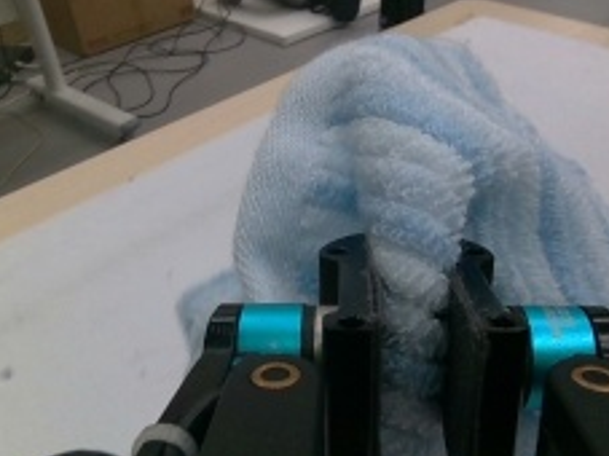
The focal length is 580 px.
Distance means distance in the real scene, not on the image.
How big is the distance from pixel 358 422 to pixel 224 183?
0.289 m

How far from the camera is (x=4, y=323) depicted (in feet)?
0.898

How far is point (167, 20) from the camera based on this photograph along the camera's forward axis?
2.353 m

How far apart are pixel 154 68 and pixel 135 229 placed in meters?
1.902

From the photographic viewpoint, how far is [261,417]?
2.47 inches

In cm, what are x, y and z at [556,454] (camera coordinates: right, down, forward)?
(3.0, 2.7, 6.6)

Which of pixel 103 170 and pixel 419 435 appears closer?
pixel 419 435

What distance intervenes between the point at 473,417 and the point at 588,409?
0.020 metres

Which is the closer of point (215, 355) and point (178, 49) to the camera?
point (215, 355)

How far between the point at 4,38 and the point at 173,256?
214.8cm

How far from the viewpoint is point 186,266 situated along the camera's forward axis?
29.9 cm

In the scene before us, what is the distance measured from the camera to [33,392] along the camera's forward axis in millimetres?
241

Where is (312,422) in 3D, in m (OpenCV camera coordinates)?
(0.001, 0.021, 0.062)

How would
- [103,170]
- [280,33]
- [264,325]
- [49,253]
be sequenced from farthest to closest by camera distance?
[280,33], [103,170], [49,253], [264,325]

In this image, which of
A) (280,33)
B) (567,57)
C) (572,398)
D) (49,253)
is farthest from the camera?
(280,33)

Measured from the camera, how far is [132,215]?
33.7 cm

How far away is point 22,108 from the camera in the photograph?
188.3cm

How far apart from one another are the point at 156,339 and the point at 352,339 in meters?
0.200

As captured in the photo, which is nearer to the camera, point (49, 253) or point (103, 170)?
point (49, 253)

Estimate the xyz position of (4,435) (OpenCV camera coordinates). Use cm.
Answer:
(-11.5, 8.0, 22.6)

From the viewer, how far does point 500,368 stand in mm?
76

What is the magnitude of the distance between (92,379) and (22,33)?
2.132m

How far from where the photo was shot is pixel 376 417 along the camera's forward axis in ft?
0.263
